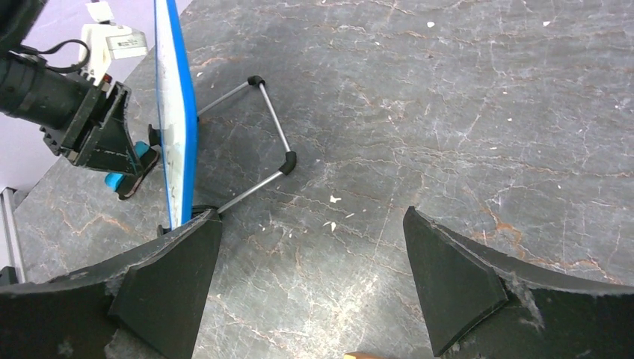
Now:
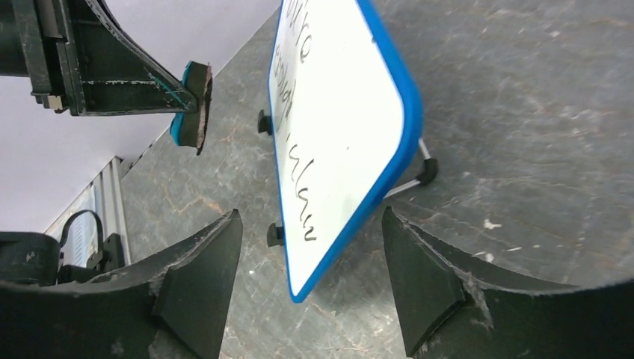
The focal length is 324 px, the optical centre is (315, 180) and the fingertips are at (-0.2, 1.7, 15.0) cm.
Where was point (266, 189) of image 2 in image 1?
[160, 198]
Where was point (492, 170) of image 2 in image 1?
[335, 155]
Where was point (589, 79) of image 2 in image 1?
[398, 77]
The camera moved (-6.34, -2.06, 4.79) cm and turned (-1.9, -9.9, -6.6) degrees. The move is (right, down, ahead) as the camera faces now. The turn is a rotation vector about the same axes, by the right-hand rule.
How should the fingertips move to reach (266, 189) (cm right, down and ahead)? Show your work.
Match in image 1: (160, 198)
Lens distortion: small
With the camera's turn undone = (160, 198) rotated by (1.9, 9.9, 6.6) degrees = (224, 173)
Disparity in x = 224 - 266 = -42 px
Pixels from centre = 224 - 315 = -91 px
Depth = (focal length × move right - pixels from centre × move ahead) / disparity = (324 × (-6.34) - (-91) × 4.79) / (-42) = (-2054.16 - (-435.89)) / (-42) = -1618.27 / (-42) = 38.5 cm
Right of the camera = (x - centre x) × depth / focal length = (266 - 315) × 38.5 / 324 = -5.8 cm
Down from the camera = (y - centre y) × depth / focal length = (189 - 180) × 38.5 / 324 = 1.1 cm
Offset = (right, down, depth) - fingertips = (-5.8, 1.1, 38.5) - (-0.2, 1.7, 15.0) = (-5.6, -0.6, 23.5) cm
Would closing now pinch that exact spot? no
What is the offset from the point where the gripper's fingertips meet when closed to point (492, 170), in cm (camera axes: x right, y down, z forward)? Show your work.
Match in image 1: (335, 155)
Lens distortion: small
With the camera's turn undone = (335, 155) rotated by (1.9, 9.9, 6.6) degrees = (396, 149)
Disparity in x = 396 - 492 = -96 px
Pixels from centre = 396 - 315 = 81 px
Depth = (focal length × move right - pixels from centre × move ahead) / disparity = (324 × (-6.34) - 81 × 4.79) / (-96) = (-2054.16 - 387.99) / (-96) = -2442.15 / (-96) = 25.4 cm
Right of the camera = (x - centre x) × depth / focal length = (492 - 315) × 25.4 / 324 = 13.9 cm
Down from the camera = (y - centre y) × depth / focal length = (170 - 180) × 25.4 / 324 = -0.8 cm
Offset = (right, down, depth) - fingertips = (13.9, -0.8, 25.4) - (-0.2, 1.7, 15.0) = (14.1, -2.5, 10.4) cm
Would closing now pinch that exact spot? no
